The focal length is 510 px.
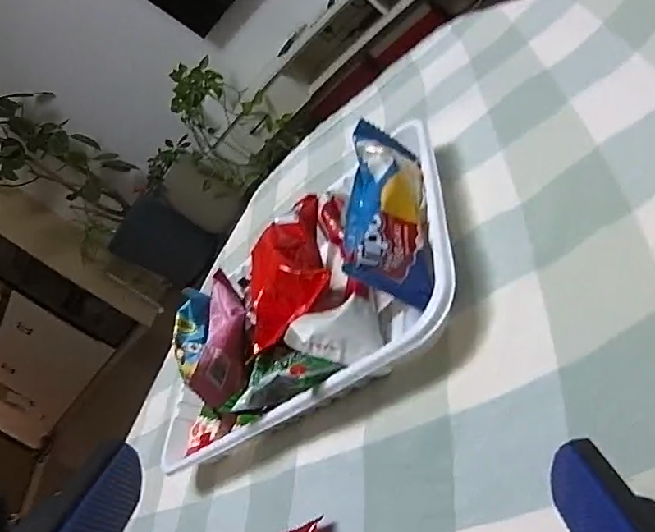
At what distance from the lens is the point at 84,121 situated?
96.28 inches

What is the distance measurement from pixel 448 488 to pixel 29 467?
5251 millimetres

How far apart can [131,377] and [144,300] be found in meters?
0.52

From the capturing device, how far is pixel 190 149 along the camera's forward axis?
2399 mm

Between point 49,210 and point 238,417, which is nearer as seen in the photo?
point 238,417

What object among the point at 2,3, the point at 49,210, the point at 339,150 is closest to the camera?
the point at 339,150

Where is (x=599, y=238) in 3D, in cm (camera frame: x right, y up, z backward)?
(11.6, 1.3, -19.4)

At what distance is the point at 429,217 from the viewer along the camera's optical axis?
10.09 inches

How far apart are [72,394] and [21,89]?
2.53 m

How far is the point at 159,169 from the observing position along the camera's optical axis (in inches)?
91.34

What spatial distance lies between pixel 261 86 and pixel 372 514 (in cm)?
209.1

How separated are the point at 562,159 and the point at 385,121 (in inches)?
10.31

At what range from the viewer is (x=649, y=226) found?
17.4 centimetres

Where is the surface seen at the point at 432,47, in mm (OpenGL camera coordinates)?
(110, 235, -495)

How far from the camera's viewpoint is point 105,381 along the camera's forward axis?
3308 mm

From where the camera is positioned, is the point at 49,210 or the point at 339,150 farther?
the point at 49,210

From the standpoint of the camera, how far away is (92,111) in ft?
7.90

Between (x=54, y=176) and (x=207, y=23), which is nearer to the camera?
(x=207, y=23)

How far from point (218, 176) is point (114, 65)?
817 millimetres

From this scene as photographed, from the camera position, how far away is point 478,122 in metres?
0.33

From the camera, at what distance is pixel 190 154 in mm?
2361

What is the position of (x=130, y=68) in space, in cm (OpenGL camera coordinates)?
(-99.4, 100.3, -227.0)

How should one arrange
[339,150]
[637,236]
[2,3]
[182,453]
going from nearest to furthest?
[637,236]
[182,453]
[339,150]
[2,3]
